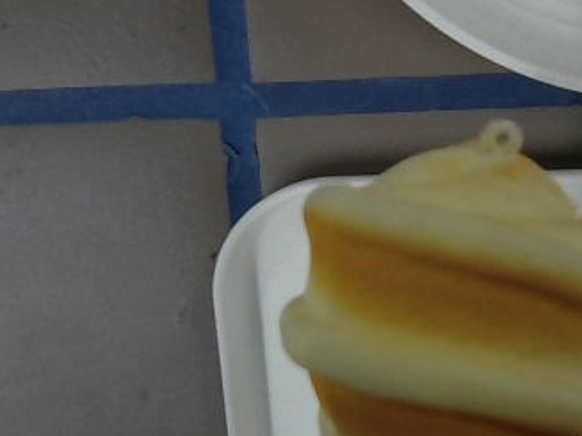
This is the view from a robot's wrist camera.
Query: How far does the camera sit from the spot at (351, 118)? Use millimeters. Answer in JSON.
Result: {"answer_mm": 232}
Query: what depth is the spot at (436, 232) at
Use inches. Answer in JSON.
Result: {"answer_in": 5.0}
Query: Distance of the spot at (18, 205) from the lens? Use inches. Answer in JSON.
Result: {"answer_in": 9.9}
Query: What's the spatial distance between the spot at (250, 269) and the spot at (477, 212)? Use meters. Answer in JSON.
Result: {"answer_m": 0.123}
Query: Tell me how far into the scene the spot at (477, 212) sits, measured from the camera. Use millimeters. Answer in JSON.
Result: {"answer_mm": 131}
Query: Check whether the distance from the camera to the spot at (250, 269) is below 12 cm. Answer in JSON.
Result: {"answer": false}
